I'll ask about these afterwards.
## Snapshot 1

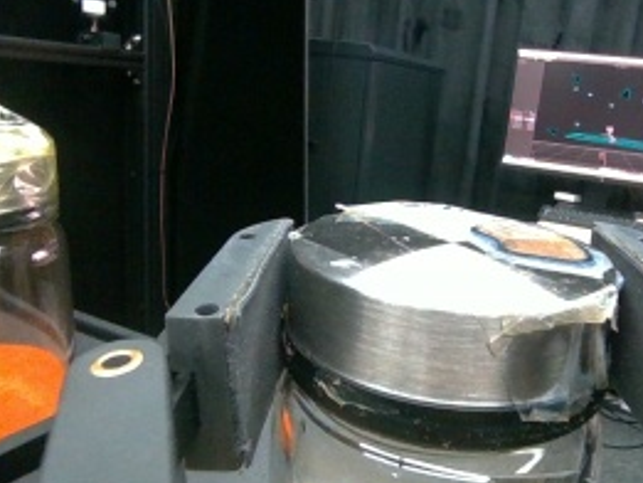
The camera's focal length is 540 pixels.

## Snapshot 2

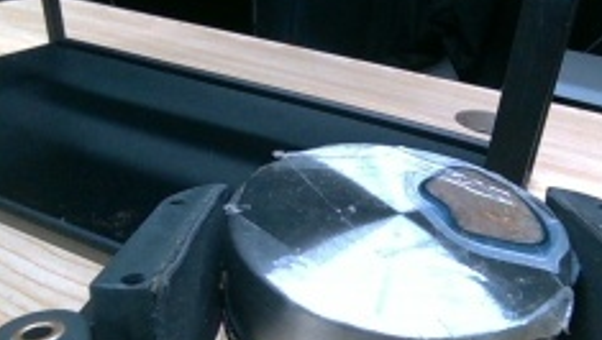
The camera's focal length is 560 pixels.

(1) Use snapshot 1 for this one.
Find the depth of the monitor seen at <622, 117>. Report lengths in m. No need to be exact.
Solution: Around 1.6 m.
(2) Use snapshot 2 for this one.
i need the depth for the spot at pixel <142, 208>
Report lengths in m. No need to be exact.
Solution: Around 0.2 m.
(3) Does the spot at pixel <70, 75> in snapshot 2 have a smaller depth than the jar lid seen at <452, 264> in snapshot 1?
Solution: No.
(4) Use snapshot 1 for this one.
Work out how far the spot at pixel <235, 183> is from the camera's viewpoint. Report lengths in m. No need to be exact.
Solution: Around 1.3 m.
